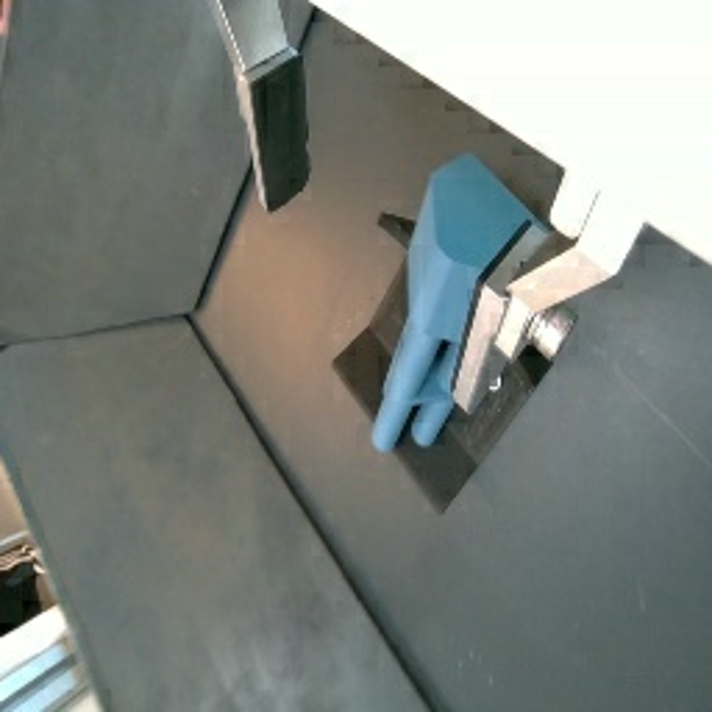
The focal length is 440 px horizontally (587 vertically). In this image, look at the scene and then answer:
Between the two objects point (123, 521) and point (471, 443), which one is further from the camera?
point (123, 521)

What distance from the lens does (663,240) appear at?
25.7 cm

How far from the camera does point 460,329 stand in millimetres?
216

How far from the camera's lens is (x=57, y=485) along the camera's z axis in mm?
421

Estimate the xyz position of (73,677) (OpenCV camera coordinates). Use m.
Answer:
(-0.259, 0.228, 0.406)

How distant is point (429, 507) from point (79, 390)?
1.218 ft

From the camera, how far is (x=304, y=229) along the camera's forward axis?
395mm

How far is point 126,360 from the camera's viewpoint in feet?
1.538

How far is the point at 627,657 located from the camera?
0.940 ft

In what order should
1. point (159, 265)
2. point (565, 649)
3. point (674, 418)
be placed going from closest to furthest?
point (674, 418) < point (565, 649) < point (159, 265)

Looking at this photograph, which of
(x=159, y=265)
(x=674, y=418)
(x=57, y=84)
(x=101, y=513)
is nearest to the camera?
(x=674, y=418)

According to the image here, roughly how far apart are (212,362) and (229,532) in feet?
0.458

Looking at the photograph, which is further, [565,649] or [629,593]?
[565,649]

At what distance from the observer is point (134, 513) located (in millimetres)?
412

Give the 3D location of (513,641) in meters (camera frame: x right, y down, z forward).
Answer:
(0.125, 0.162, 0.326)

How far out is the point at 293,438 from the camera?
0.423 metres

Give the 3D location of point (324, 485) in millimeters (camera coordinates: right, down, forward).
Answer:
(-22, 91, 409)

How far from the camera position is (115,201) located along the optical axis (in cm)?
42.0

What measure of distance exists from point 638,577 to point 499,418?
0.114 meters

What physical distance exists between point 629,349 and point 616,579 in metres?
0.116

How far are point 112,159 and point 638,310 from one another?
0.439 metres

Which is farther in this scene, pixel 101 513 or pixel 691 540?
pixel 101 513

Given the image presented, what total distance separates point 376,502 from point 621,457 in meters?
0.188
